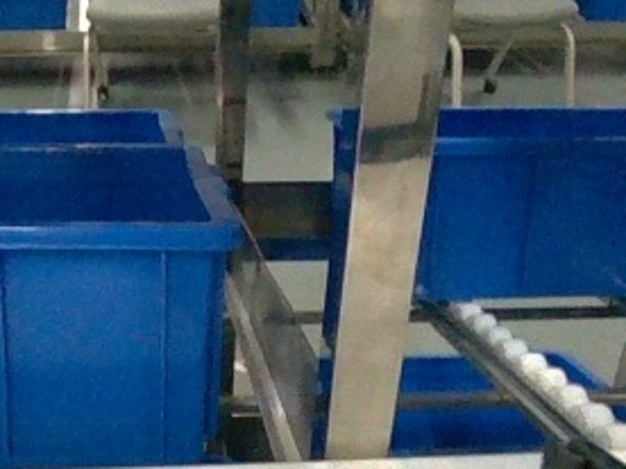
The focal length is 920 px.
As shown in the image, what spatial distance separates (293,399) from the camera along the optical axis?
711 millimetres

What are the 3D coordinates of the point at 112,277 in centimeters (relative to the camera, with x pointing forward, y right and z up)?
(54.1, -12.1, -2.6)

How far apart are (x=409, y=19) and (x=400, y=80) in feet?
0.095

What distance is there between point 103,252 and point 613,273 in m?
0.648

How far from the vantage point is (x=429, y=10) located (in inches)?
17.13

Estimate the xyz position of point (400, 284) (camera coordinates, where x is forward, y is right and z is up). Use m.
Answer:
(0.494, 0.045, -0.026)

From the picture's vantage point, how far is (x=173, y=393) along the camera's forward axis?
1.882ft

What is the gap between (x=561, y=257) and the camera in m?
0.996

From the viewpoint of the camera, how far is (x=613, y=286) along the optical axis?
1.019 metres

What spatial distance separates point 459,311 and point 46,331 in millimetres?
529

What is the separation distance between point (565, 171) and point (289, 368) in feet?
1.294

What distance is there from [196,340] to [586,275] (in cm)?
56.7

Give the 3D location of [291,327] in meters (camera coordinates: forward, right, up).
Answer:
(0.754, -0.018, -0.076)

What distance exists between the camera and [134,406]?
56.9 cm

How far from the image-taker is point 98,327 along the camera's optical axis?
0.549 m

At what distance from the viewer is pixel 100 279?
21.27 inches

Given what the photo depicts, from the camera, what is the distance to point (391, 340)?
1.673 ft
